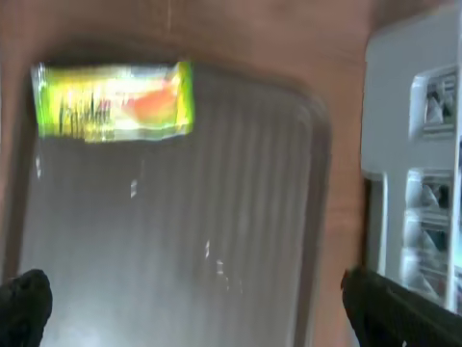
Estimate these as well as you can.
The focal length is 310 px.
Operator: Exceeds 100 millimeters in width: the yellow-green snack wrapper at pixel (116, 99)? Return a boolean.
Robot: false
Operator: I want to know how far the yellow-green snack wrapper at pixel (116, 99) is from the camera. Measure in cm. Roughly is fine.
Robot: about 28 centimeters
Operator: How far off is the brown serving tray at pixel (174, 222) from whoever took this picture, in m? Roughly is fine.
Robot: about 0.30 meters
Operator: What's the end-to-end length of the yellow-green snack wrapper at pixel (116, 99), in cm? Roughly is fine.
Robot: about 13 centimeters
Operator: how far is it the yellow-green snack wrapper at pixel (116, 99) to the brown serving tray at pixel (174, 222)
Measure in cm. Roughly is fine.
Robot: about 12 centimeters
